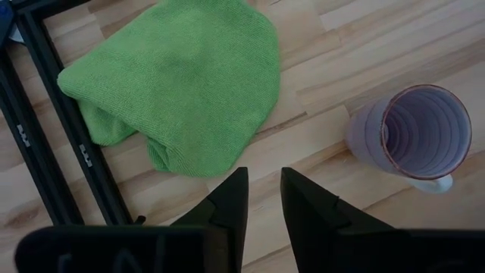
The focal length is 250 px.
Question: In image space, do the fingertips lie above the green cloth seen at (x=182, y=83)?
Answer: No

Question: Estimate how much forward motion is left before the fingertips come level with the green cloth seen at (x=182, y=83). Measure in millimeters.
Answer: 193 millimeters

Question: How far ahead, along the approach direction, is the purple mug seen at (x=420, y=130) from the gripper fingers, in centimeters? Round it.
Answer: 16 centimeters

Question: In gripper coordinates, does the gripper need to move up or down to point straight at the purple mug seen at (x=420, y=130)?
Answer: Down

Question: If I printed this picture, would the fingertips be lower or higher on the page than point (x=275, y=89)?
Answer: Lower

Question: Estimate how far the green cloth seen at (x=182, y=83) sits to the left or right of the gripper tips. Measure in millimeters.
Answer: 83 millimeters to the left

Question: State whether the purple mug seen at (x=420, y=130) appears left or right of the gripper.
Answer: Right

